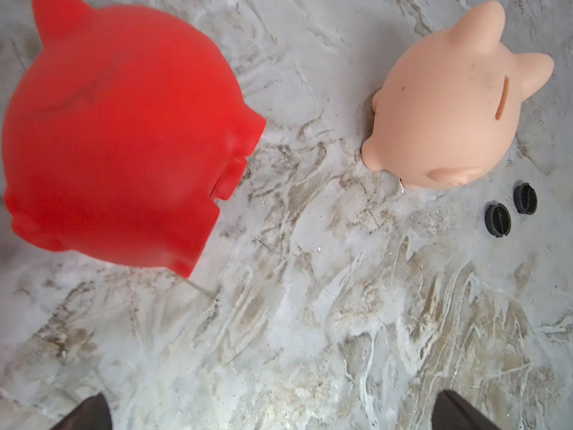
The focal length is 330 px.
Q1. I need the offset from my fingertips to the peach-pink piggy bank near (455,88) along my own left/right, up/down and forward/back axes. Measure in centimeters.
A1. For the tool tip to get to the peach-pink piggy bank near (455,88), move it 12.5 centimetres right, 6.4 centimetres up and 17.7 centimetres forward.

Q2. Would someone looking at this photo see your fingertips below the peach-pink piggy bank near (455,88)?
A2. Yes.

